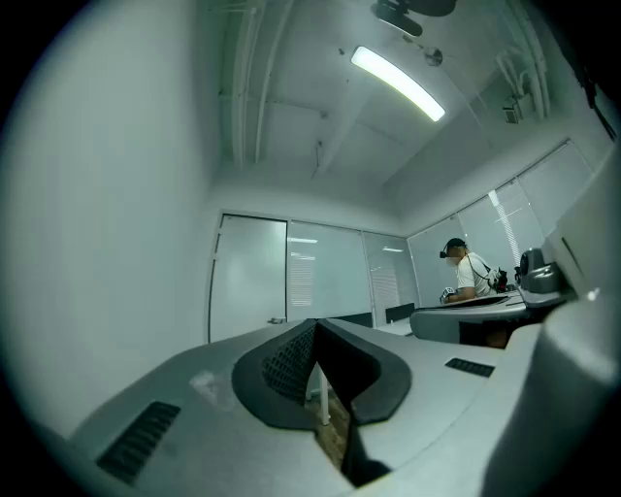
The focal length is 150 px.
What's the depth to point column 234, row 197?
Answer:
That's 207.4 centimetres.
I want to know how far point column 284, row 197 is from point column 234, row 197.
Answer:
My estimate is 81.2 centimetres.
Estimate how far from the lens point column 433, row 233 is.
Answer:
241.5 centimetres or so.
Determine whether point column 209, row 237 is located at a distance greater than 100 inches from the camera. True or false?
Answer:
false
